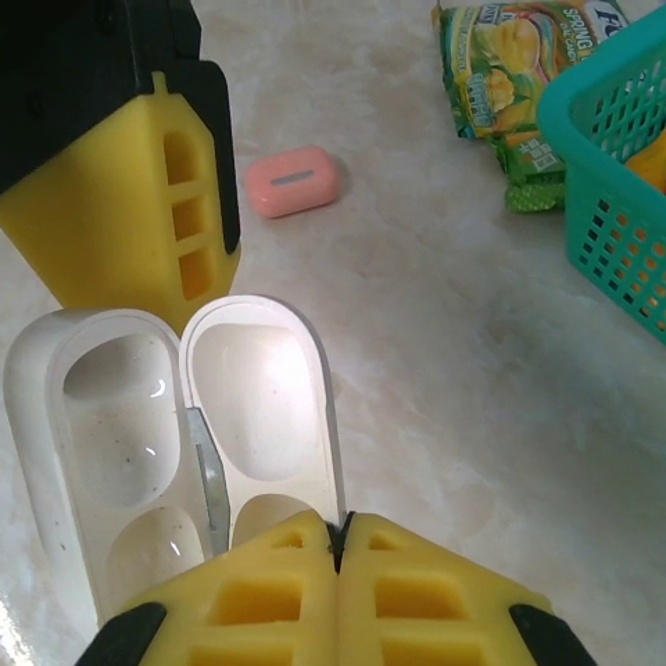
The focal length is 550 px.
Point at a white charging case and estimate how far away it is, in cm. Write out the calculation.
Position in the image: (165, 447)
Edges: (28, 486), (331, 407)
Size in the image = sqrt((331 - 28)**2 + (486 - 407)**2) = 313 px
Real size ~ 4.8 cm
Distance from the camera = focal length * real size / size in the image = 550 * 4.8 / 313 = 8.4 cm
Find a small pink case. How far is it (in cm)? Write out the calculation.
Position in the image: (292, 181)
Edges: (247, 193), (338, 169)
Size in the image = sqrt((338 - 247)**2 + (193 - 169)**2) = 94 px
Real size ~ 6.0 cm
Distance from the camera = focal length * real size / size in the image = 550 * 6.0 / 94 = 35.1 cm
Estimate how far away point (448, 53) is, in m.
0.392
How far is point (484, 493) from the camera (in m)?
0.268
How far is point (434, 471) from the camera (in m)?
0.275
